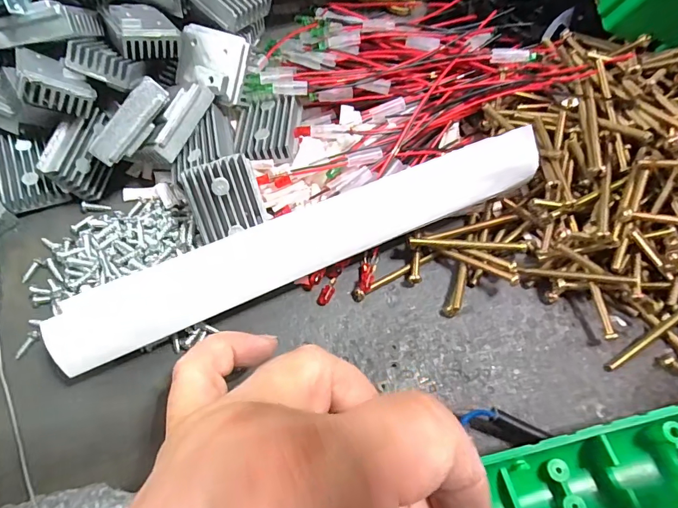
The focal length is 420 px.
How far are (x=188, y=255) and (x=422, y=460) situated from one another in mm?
144

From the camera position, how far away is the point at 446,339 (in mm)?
203

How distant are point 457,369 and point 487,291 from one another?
0.04m

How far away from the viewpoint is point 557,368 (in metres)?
0.20

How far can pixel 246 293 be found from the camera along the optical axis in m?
0.19

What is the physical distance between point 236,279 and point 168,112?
3.53 inches

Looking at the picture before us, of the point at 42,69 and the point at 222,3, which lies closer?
the point at 42,69

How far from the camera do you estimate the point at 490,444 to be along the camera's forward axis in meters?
0.18

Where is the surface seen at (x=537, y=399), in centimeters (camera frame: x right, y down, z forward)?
(8.3, 6.2, 18.9)

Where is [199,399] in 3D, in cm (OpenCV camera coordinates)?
(-4.6, 4.8, 13.5)

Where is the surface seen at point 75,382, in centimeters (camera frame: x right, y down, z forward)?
(-12.0, 5.9, 18.2)

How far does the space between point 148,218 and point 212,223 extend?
0.139ft

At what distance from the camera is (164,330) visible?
7.08 inches

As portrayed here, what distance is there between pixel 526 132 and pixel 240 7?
15.8 cm

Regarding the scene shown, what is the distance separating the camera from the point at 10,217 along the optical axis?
0.671ft

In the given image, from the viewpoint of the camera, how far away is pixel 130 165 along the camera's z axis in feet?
0.75

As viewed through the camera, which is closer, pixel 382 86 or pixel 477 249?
pixel 477 249

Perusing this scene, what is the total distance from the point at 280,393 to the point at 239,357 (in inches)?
1.20

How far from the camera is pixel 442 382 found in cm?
19.4

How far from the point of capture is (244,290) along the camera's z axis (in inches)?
7.57
